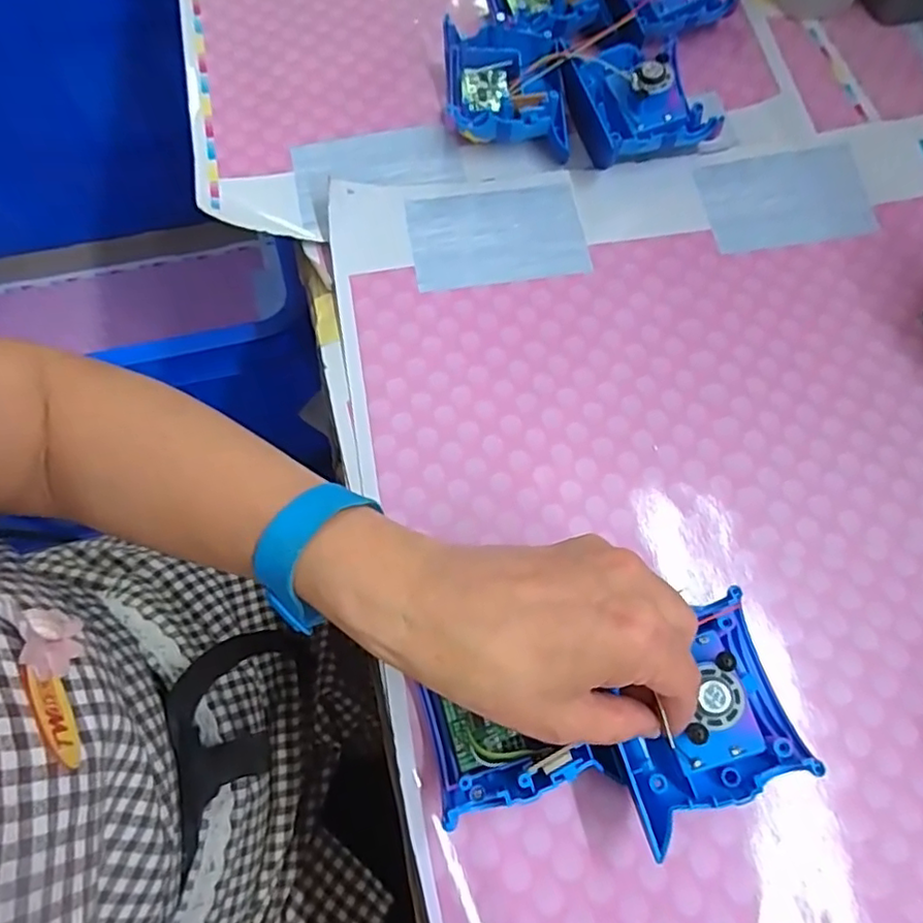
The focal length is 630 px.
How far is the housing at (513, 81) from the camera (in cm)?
41.7
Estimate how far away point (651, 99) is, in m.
0.394
